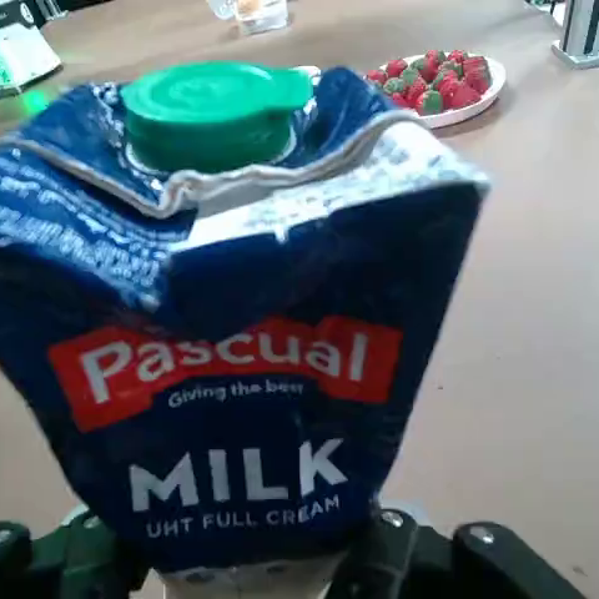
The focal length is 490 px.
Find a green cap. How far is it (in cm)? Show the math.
Location: (210, 117)
Opposite edges: (126, 117), (288, 117)
Span in pixels = 288 - 126 = 162 px
True span ≈ 2.7 cm
Distance from the camera = focal length * true span / span in pixels = 490 * 2.7 / 162 = 8.2 cm
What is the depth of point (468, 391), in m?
0.319
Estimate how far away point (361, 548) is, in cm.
9.4
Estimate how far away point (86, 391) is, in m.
0.074
